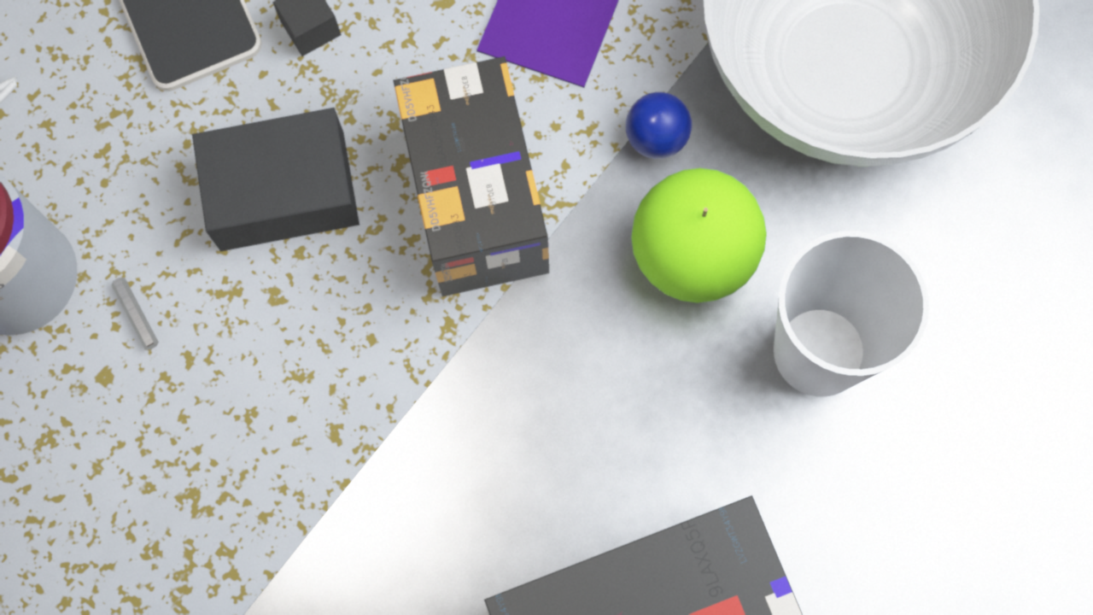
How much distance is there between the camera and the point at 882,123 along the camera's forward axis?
0.92 meters

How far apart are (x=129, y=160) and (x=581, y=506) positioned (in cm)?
35.3

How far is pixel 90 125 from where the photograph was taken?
3.044 ft

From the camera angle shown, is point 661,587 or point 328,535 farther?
point 328,535

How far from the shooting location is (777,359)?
0.87m

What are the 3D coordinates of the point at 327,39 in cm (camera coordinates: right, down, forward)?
(-13.8, -16.9, 93.6)

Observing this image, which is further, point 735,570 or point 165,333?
point 165,333

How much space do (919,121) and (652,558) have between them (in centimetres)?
32.1

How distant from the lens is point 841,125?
3.006 ft

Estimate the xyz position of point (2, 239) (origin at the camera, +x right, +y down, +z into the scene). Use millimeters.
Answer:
(-290, -36, 790)

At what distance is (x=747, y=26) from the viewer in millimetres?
922

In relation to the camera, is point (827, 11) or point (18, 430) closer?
point (18, 430)

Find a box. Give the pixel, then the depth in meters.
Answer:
(473,176), 0.839 meters

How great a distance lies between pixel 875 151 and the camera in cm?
89.1

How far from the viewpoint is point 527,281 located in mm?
899

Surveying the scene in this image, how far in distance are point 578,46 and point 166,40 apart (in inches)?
10.22

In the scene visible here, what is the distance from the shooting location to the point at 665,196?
843mm

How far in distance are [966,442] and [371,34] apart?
1.454 feet
